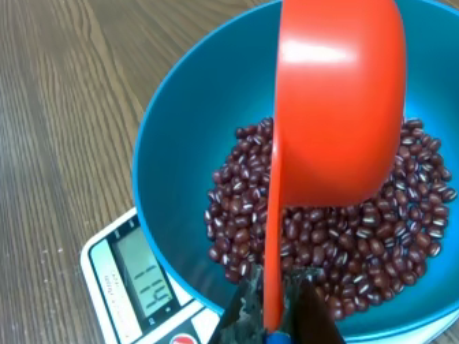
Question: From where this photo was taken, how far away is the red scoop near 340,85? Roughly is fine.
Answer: The depth of the red scoop near 340,85 is 10 cm.

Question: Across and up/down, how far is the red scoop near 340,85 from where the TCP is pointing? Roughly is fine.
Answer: The sideways and vertical offset from the gripper's axis to the red scoop near 340,85 is 1 cm right and 4 cm up.

